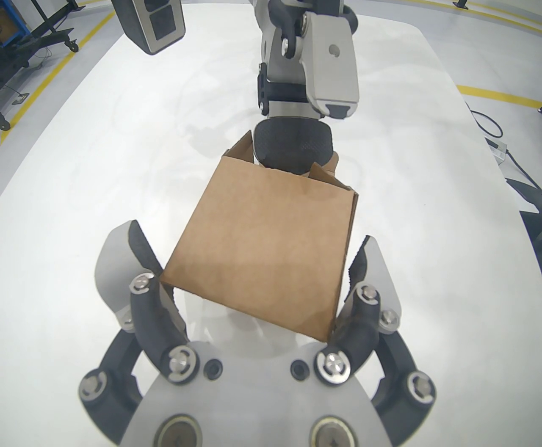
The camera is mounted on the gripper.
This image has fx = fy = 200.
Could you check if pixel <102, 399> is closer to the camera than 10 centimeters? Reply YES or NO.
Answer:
YES.
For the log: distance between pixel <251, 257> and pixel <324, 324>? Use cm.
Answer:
~4.4 centimeters.
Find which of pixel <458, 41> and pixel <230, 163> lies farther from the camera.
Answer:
Pixel <458, 41>.
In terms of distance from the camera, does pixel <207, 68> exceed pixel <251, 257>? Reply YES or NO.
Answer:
YES.
